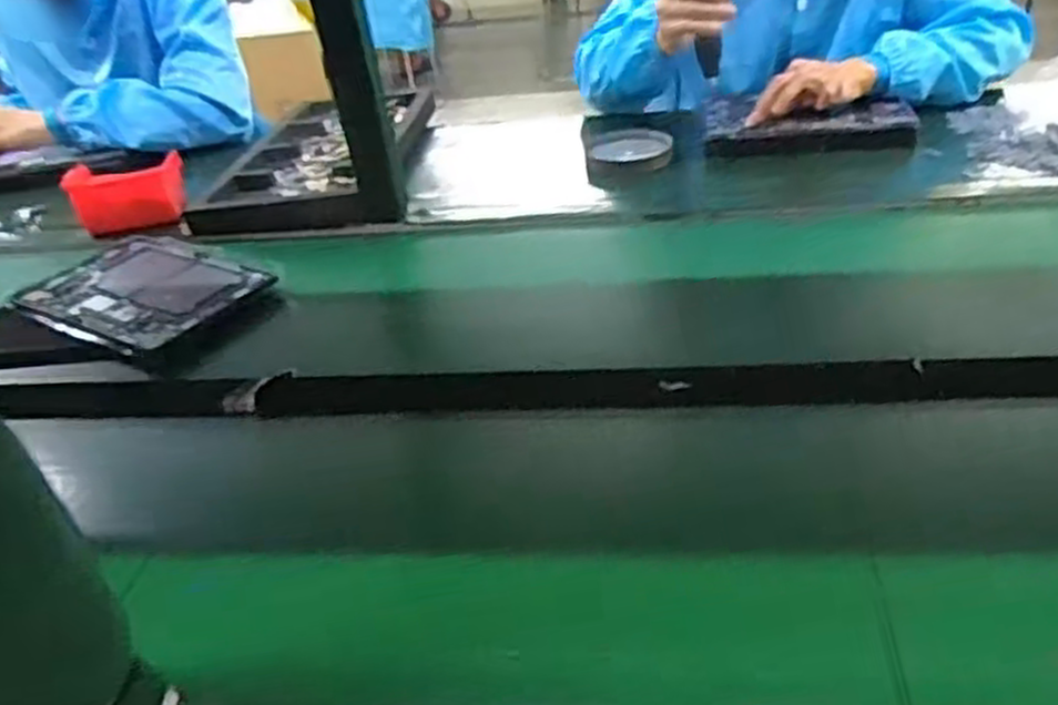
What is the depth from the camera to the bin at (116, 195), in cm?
100.3
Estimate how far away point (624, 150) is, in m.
1.06
